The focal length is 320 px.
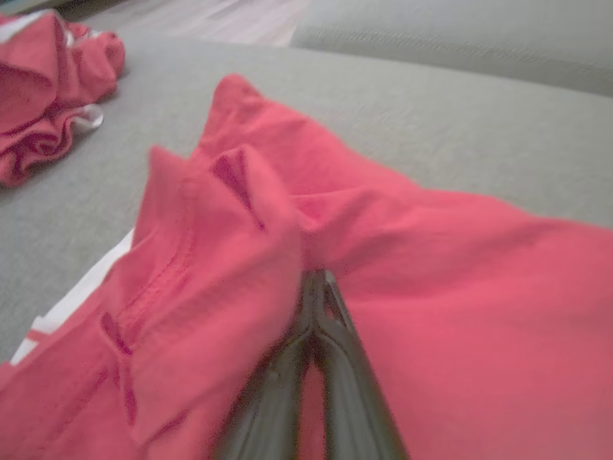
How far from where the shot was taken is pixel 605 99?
0.212 metres

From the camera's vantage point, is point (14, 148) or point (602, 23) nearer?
point (14, 148)

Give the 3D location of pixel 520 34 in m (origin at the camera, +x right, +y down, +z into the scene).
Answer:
(0.250, -0.228, 0.373)

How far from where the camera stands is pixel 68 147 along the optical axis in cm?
20.0

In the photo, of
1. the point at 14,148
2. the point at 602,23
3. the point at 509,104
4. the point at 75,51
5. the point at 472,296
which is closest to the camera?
the point at 472,296

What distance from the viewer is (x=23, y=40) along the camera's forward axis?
0.197m

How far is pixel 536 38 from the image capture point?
0.367m

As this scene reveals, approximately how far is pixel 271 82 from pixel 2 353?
227mm

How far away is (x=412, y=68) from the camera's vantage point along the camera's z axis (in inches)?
10.19

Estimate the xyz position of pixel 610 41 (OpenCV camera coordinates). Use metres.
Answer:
(0.341, -0.213, 0.347)

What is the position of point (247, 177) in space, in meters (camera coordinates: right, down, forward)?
(-0.019, -0.017, 0.104)

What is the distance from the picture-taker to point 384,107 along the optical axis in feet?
0.685

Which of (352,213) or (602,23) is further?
(602,23)

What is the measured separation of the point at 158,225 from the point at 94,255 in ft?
0.206

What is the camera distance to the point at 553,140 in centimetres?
17.3

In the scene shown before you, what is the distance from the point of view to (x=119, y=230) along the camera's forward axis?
0.153 m

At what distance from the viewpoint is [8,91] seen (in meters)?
0.191

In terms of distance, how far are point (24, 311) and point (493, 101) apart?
0.923 feet

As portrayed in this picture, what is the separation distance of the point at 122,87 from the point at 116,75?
2.5 centimetres

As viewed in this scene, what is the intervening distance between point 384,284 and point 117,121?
0.220 metres

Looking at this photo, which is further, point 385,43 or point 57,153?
point 385,43

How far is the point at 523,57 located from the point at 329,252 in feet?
1.350

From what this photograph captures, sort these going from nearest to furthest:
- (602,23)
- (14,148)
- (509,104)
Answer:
(14,148) → (509,104) → (602,23)
